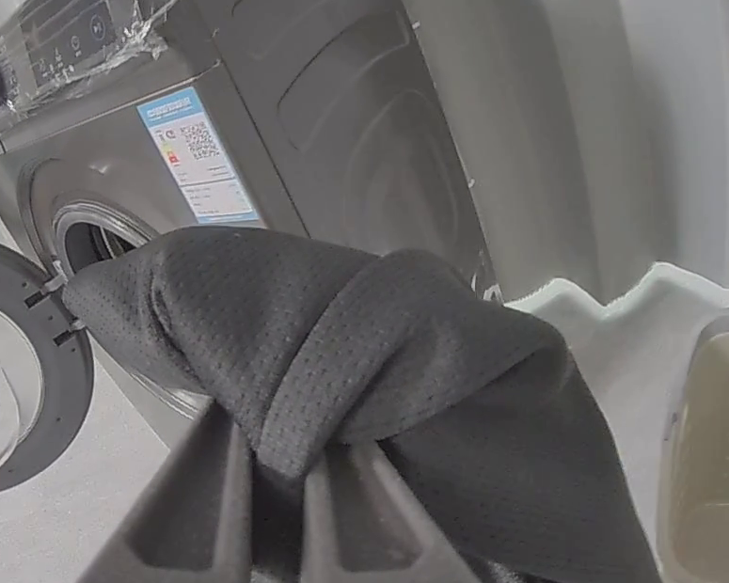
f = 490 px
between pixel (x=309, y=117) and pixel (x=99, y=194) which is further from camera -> pixel (x=99, y=194)
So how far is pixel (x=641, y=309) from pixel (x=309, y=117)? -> 79.7 cm
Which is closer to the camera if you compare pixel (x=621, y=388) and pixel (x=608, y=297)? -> pixel (x=621, y=388)
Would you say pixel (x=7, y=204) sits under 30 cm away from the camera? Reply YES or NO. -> NO
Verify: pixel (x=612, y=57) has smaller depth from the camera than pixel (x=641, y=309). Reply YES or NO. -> YES
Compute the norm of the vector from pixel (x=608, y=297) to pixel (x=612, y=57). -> 45.6 cm
